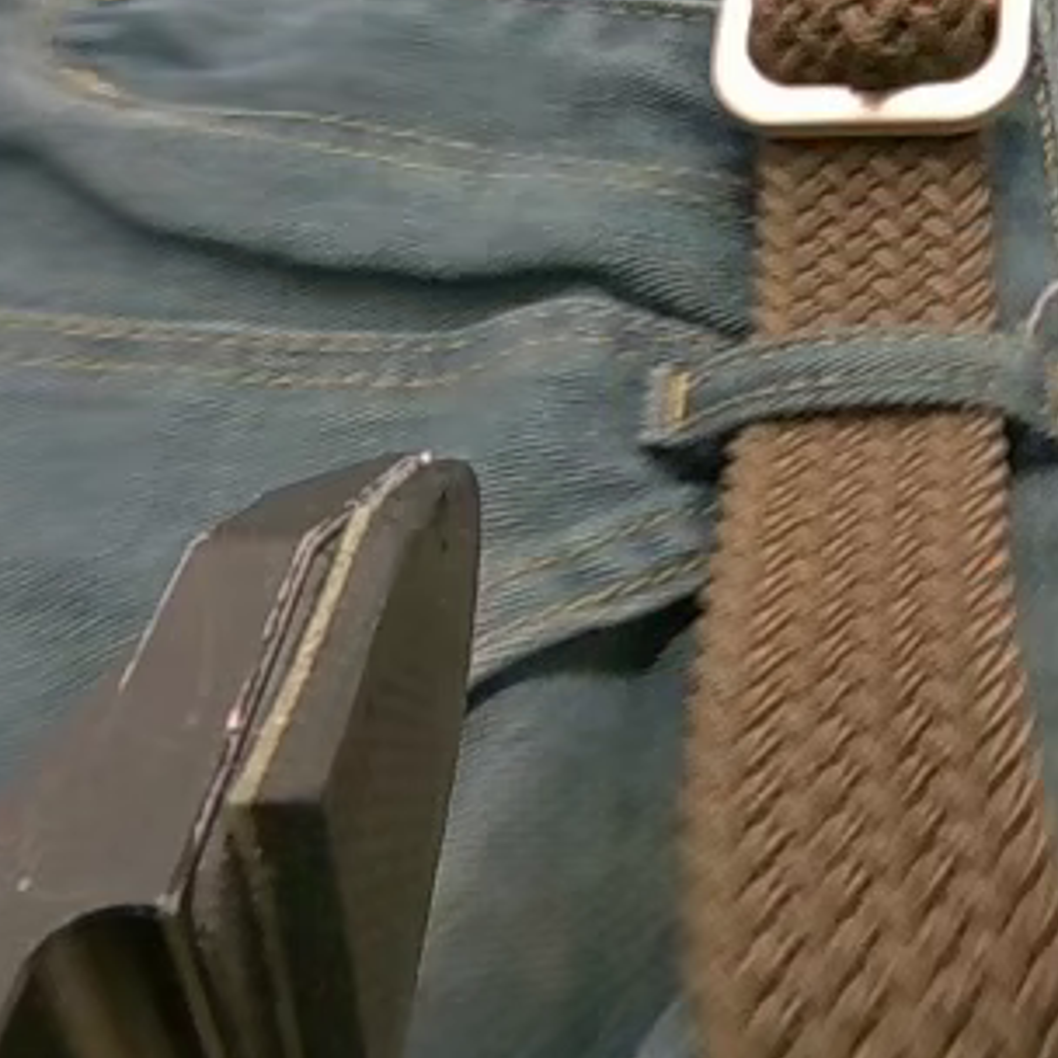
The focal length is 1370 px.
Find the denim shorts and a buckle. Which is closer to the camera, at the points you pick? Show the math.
Denim shorts: pixel (158, 102), depth ≈ 23.5 cm
Buckle: pixel (962, 102), depth ≈ 19.2 cm
Depths: 19.2 < 23.5
Closer to the camera: buckle
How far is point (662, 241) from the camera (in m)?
0.22
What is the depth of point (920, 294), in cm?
18.5
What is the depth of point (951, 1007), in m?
0.12
